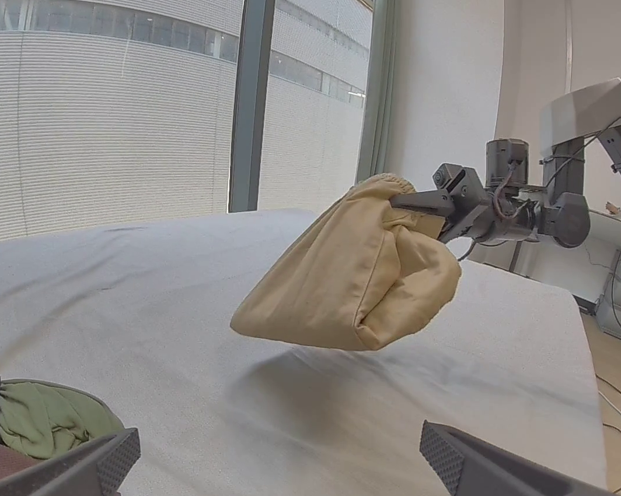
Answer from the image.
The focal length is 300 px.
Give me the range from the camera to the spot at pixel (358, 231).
11 in
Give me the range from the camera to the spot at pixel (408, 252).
11 in
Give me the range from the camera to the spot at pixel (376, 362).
17 in
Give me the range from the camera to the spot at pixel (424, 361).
18 in
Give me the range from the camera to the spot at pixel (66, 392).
9 in
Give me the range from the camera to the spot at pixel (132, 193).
46 in
